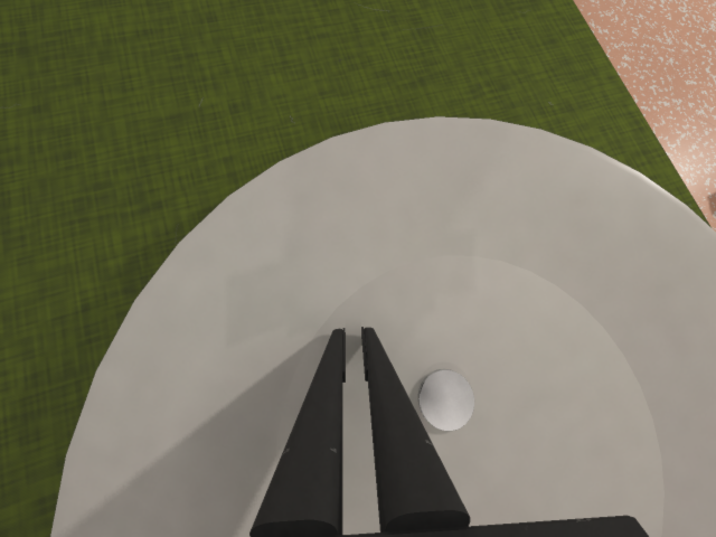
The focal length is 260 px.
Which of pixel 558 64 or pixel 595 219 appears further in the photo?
pixel 558 64

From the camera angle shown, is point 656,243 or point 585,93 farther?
point 585,93

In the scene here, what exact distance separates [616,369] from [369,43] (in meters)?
0.181

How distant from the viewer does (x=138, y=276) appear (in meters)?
0.097

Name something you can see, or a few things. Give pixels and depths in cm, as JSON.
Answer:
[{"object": "plate", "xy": [442, 283], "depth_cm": 10.2}, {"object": "coin", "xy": [445, 399], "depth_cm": 9.1}]

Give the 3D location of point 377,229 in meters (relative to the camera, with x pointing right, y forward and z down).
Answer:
(0.007, 0.099, -0.015)

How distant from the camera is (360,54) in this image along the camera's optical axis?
0.416 feet

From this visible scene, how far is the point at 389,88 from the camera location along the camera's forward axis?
0.124m

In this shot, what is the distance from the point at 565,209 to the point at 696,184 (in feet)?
0.304

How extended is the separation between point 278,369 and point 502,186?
109 millimetres

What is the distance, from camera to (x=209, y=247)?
8.4 cm

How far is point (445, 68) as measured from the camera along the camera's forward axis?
0.129 m

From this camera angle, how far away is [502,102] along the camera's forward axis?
127 mm

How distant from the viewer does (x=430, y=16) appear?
0.135 m

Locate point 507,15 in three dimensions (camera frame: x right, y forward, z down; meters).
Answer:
(0.081, 0.140, -0.137)

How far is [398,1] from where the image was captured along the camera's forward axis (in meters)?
0.136

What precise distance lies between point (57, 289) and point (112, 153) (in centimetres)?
5.7

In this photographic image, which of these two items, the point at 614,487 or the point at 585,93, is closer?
the point at 614,487
